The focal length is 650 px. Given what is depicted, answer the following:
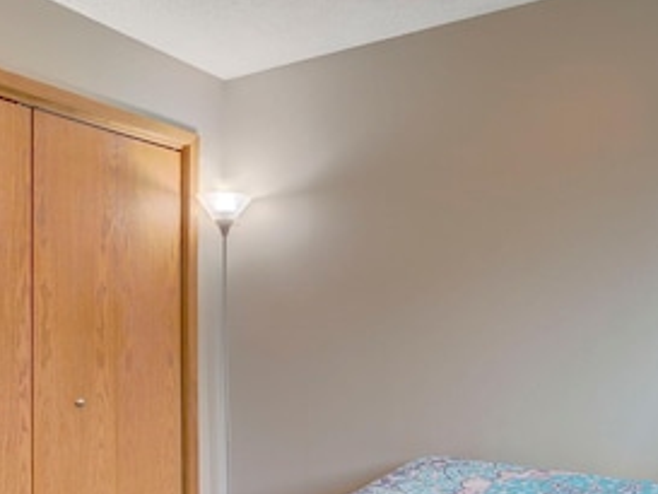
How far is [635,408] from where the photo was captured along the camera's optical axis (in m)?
2.28

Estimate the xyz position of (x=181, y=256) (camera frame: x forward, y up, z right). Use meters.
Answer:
(3.17, -0.06, -0.69)

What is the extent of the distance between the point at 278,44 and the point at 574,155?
4.60ft

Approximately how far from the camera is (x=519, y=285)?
2.56 metres

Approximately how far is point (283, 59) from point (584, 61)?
139cm

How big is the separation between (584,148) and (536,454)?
1.19m

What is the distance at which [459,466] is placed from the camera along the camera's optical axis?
2.35 m

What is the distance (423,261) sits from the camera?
280 cm

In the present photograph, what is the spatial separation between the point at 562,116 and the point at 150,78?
1797 mm

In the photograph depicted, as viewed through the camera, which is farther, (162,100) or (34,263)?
(162,100)

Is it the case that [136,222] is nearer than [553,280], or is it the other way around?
[553,280]

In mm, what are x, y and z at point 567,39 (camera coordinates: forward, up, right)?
(2555, 788, 928)

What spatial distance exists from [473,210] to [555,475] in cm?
109

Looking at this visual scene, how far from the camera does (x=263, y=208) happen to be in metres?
3.27

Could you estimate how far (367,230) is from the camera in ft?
9.71

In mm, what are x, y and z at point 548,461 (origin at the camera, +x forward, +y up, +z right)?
(2423, -836, 856)

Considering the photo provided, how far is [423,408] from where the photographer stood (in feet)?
8.98

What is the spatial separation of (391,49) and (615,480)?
1.99 m

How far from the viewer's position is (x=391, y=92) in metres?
2.95

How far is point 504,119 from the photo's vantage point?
2.65 m
